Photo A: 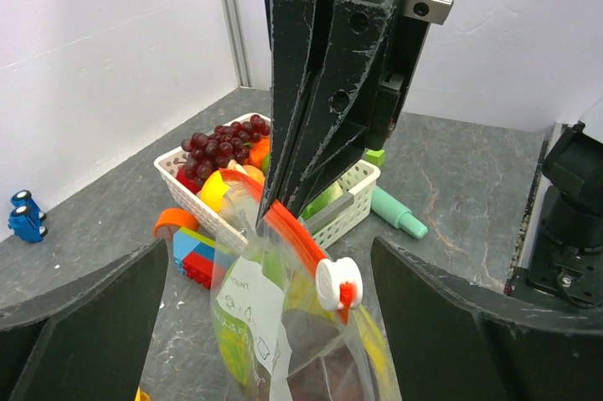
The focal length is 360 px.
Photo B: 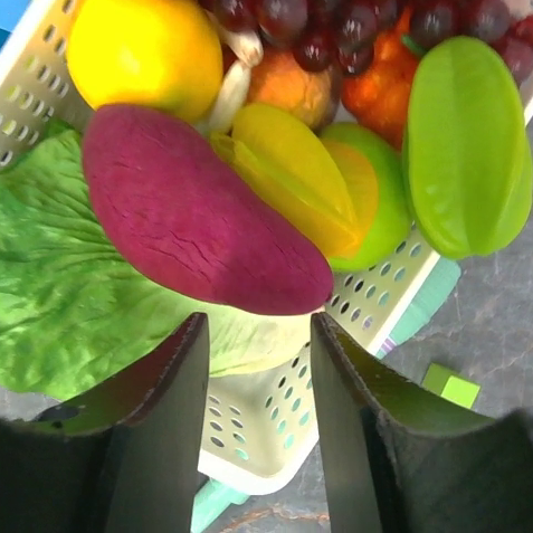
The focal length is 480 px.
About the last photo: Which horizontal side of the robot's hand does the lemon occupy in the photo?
left

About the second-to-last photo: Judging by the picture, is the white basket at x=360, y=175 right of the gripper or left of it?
right

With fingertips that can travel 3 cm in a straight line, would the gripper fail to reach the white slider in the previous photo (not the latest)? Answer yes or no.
yes

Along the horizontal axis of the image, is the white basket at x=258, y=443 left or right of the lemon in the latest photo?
right

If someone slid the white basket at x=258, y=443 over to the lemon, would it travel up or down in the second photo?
up

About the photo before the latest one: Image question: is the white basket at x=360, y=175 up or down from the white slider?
up

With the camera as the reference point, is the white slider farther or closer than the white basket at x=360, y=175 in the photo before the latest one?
closer

